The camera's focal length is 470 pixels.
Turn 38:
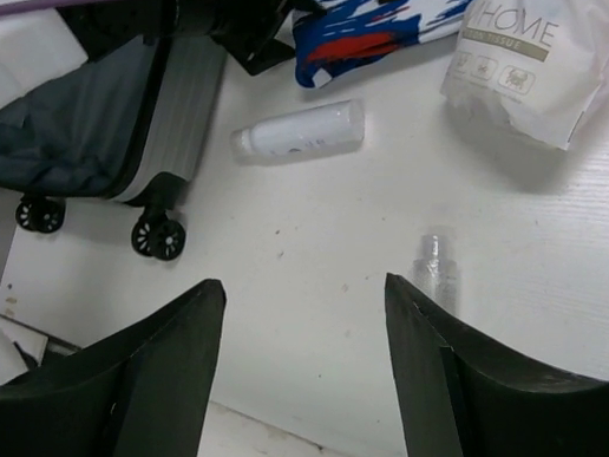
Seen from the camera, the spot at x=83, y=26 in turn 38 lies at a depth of 0.347 m.
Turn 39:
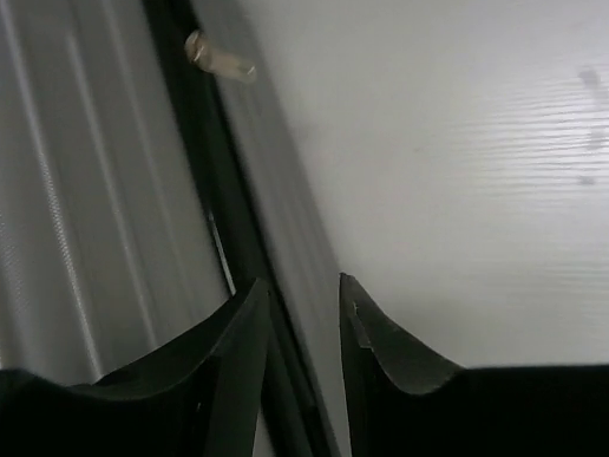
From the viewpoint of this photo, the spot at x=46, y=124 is 0.155 m away.
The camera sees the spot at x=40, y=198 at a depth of 0.143 m.
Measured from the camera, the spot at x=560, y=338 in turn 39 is 0.244 m away.
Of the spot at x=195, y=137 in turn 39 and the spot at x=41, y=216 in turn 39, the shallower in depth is the spot at x=41, y=216 in turn 39.
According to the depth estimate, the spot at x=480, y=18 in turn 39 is 0.260 m from the camera.
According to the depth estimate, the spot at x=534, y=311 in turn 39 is 0.250 m from the camera.
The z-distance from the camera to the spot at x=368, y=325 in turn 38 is 0.467 m.
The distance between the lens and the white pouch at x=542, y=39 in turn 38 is 0.320 m.
